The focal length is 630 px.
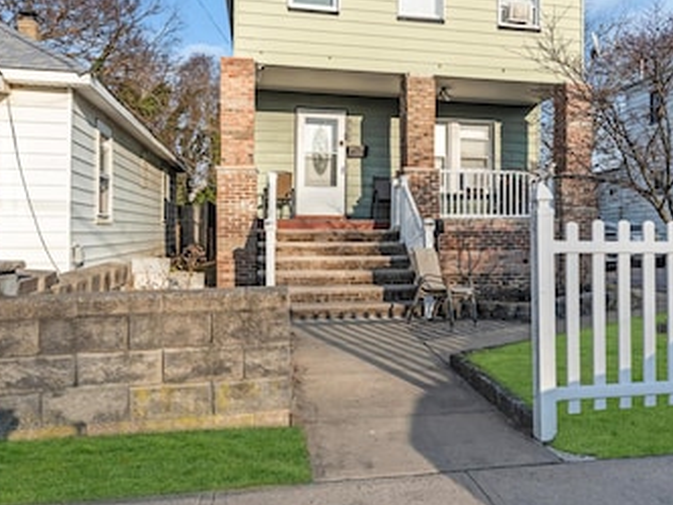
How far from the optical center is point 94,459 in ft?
12.0

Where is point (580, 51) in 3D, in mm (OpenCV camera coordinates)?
(4720, -3874, 11722)

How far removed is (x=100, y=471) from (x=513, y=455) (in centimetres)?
228

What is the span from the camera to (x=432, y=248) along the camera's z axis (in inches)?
382

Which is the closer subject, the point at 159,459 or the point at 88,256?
the point at 159,459

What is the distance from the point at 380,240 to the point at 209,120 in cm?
1926

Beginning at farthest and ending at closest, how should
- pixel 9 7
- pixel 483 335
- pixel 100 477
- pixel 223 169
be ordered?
pixel 9 7 > pixel 223 169 > pixel 483 335 > pixel 100 477

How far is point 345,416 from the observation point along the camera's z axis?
4.50m

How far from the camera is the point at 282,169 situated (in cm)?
1297

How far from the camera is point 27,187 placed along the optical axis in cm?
897

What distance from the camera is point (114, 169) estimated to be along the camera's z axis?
1178 cm

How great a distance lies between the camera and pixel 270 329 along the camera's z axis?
4060 millimetres

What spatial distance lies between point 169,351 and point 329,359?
251 centimetres

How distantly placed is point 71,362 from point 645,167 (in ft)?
19.2

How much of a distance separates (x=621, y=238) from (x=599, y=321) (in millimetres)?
570

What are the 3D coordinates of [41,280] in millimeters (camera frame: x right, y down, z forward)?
(-2532, 236, 5755)

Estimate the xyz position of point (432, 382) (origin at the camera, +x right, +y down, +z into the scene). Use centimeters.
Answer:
(83, 110, 540)

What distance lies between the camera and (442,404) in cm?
476

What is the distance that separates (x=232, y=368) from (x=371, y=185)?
9.33 m

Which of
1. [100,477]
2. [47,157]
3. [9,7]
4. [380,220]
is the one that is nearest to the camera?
[100,477]

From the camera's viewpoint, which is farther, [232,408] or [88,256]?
[88,256]

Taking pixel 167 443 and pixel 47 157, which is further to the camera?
pixel 47 157

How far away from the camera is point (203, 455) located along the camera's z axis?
12.1 ft
